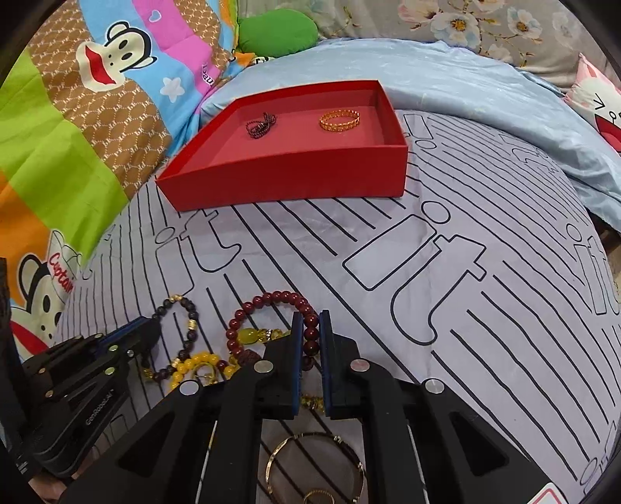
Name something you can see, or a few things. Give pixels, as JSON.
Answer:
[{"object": "yellow bracelet", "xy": [252, 336]}, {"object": "red bead bracelet", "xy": [271, 300]}]

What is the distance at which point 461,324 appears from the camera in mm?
125

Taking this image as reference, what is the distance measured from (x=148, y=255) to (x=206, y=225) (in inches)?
2.99

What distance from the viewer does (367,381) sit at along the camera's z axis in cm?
7.0

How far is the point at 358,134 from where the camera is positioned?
0.878 feet

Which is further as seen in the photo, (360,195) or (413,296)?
(360,195)

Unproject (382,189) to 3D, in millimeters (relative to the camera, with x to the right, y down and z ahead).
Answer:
(59, -60, 188)

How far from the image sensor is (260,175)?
0.19 metres

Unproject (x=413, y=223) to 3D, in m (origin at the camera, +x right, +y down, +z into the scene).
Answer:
(0.080, -0.029, 0.175)

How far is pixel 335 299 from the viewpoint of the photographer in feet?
0.50

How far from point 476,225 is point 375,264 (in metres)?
0.10

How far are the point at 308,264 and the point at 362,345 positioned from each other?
68 millimetres

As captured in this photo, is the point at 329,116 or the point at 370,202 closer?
the point at 370,202

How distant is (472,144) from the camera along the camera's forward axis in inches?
9.05

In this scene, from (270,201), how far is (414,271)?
140mm

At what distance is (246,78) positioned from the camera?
1.533 ft

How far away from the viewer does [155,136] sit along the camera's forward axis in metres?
0.33

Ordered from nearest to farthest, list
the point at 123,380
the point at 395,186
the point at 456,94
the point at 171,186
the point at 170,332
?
1. the point at 123,380
2. the point at 170,332
3. the point at 395,186
4. the point at 171,186
5. the point at 456,94
